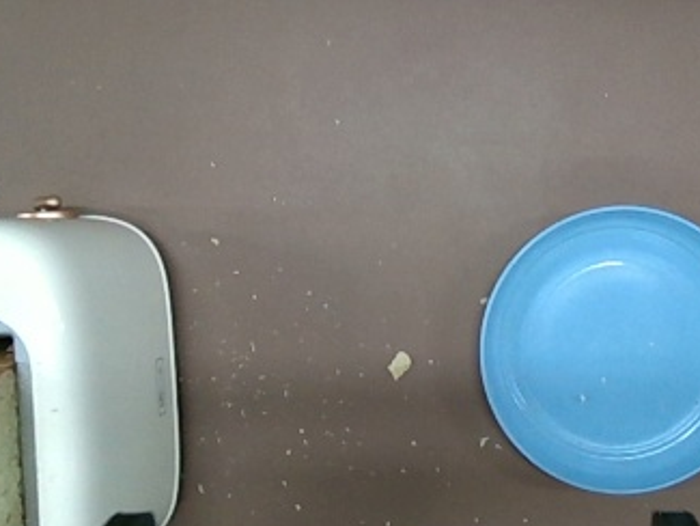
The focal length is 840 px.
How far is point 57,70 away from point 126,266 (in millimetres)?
171

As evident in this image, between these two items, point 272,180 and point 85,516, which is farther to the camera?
point 272,180

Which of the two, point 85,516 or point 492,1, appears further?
point 492,1

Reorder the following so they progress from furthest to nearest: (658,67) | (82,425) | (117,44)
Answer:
(117,44) > (658,67) > (82,425)

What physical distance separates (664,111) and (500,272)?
0.166 m

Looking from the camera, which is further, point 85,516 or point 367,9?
point 367,9

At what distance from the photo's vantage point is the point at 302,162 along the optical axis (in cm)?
60.2

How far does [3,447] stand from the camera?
0.448m

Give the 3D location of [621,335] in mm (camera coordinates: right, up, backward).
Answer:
(191, -51, -574)

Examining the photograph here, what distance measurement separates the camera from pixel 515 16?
58.0cm

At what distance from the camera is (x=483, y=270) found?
0.591 m

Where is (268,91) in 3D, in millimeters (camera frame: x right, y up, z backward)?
(-57, 123, -603)

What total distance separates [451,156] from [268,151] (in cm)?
13.1

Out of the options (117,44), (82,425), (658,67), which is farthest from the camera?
(117,44)

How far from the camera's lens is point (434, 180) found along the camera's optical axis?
592 millimetres

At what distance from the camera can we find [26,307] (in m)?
0.458

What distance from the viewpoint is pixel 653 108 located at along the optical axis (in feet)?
1.876

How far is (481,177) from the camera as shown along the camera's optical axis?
23.16 inches

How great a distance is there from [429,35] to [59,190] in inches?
11.27

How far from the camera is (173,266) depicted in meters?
0.615

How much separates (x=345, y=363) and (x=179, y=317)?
12.2 cm

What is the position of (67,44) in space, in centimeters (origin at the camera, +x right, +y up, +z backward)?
(-20.0, 15.7, -61.8)

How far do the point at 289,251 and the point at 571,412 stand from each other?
0.755 feet
